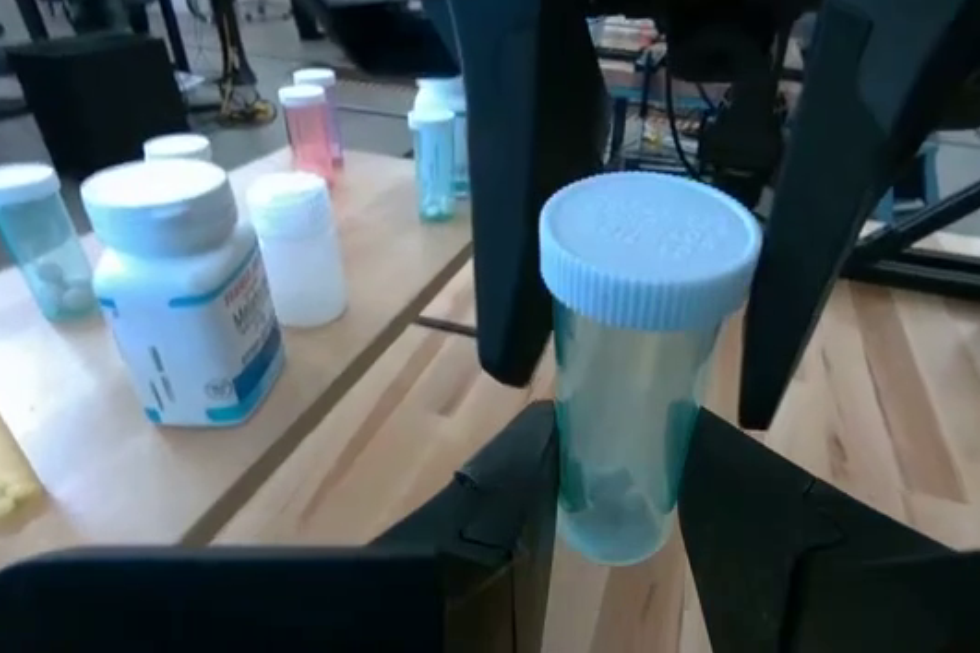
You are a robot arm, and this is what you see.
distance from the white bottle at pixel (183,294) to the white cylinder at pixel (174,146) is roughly 5 in
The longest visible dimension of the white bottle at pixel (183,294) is 3 in.
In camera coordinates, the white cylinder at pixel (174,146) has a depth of 11 in.
